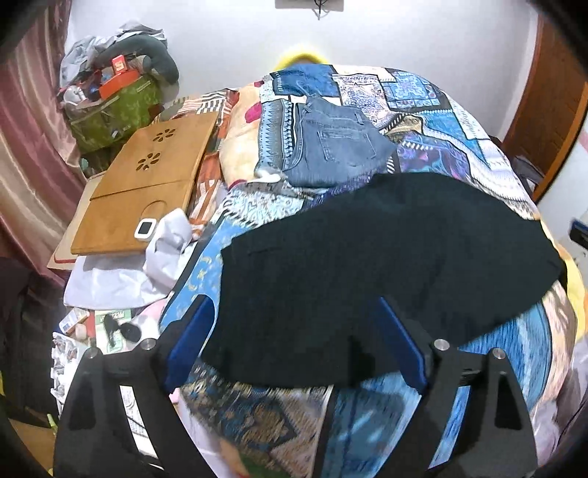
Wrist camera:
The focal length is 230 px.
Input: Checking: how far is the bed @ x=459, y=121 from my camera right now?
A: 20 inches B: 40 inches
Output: A
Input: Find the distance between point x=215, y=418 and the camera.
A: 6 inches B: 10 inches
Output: A
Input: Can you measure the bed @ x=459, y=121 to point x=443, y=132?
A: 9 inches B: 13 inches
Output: A
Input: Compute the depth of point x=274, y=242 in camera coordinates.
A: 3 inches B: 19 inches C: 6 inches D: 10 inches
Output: D
